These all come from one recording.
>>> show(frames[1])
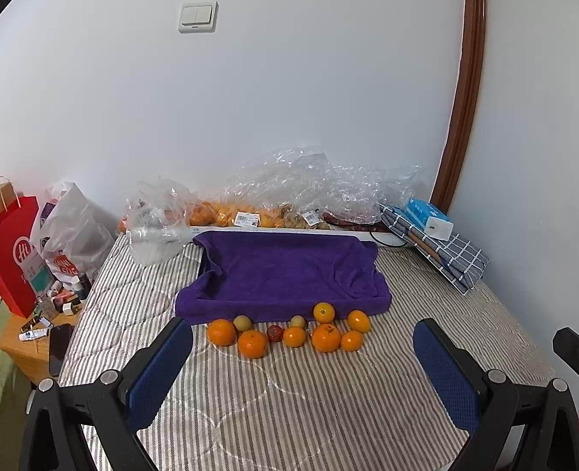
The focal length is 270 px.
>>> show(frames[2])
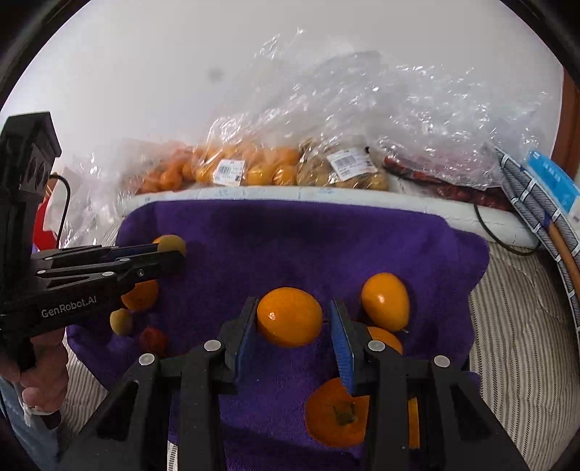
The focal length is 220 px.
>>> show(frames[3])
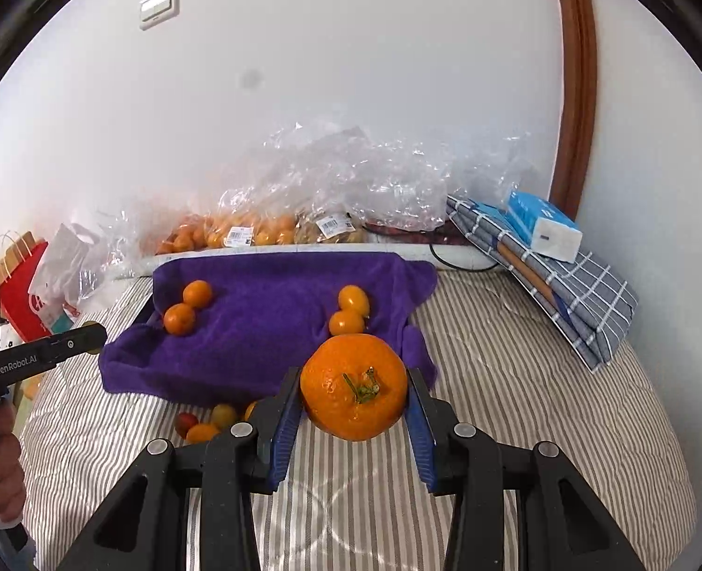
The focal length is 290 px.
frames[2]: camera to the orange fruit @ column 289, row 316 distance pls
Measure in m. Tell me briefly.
0.099 meters, roughly.

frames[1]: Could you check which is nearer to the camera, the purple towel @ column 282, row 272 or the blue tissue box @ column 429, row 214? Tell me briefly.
The purple towel is closest.

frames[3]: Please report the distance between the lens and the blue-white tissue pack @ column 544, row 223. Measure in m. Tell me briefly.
It's roughly 0.339 meters from the lens.

